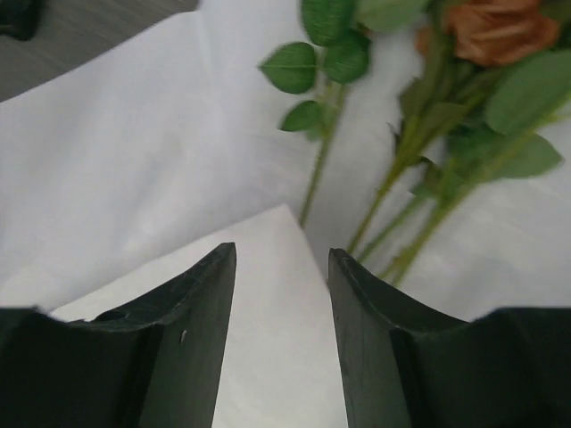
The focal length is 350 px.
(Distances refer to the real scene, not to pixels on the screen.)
> If I drew a straight line from pixel <404, 352> to pixel <393, 94>, how long would it be? Use a full sentence.
distance from pixel <404, 352> to pixel <393, 94> is roughly 23.5 cm
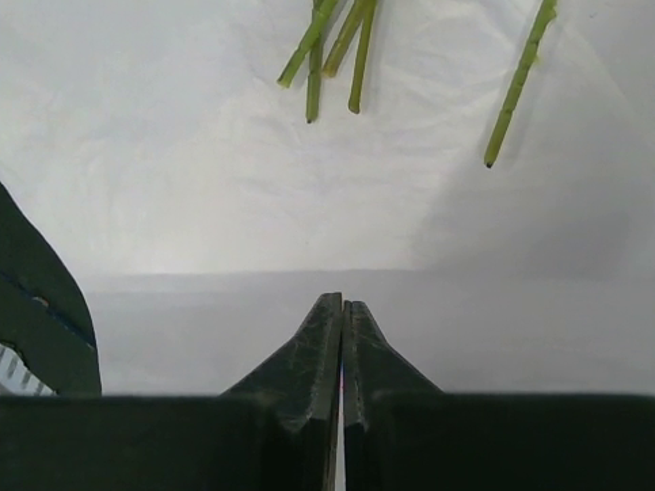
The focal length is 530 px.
> If I drew a straight line from pixel <650, 158> to pixel <149, 248>, how long would it be? Use a full sentence.
distance from pixel <650, 158> to pixel <149, 248> is roughly 24.3 cm
